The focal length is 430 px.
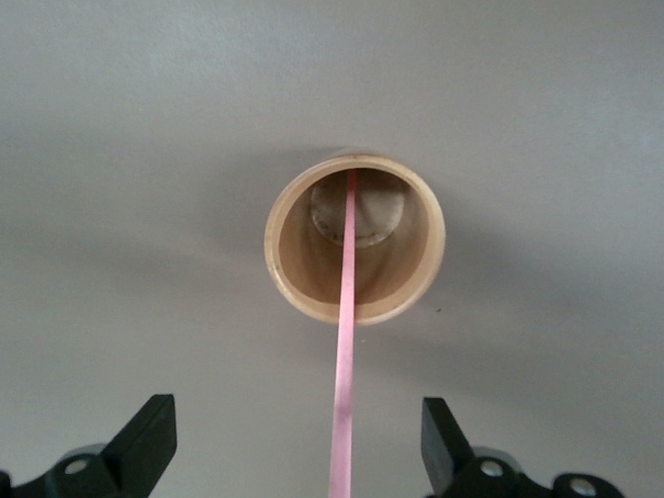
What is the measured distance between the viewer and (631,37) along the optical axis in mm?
280

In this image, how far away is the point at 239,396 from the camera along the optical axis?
367 mm

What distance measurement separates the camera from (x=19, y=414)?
1.263ft

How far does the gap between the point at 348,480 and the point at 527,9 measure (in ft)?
0.986

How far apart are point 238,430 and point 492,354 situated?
0.752ft

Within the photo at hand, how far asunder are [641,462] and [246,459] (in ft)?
1.129

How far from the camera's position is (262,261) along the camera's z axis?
335 millimetres

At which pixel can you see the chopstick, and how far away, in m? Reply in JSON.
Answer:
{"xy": [344, 372], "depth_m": 0.166}

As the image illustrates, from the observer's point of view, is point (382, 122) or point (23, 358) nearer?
point (382, 122)

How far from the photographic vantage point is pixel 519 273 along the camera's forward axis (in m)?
0.325

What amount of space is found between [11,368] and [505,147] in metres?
0.452

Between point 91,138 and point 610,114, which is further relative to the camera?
point 91,138

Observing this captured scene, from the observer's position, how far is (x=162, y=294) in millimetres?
347

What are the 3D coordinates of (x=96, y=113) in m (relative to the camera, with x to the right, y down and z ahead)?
(-0.175, -0.100, 0.313)

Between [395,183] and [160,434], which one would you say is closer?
[160,434]

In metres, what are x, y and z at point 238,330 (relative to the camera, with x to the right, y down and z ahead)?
(-0.077, 0.068, 0.351)

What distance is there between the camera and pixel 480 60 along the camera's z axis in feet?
0.948

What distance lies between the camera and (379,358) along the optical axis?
1.149 feet

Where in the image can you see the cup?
[355, 238]
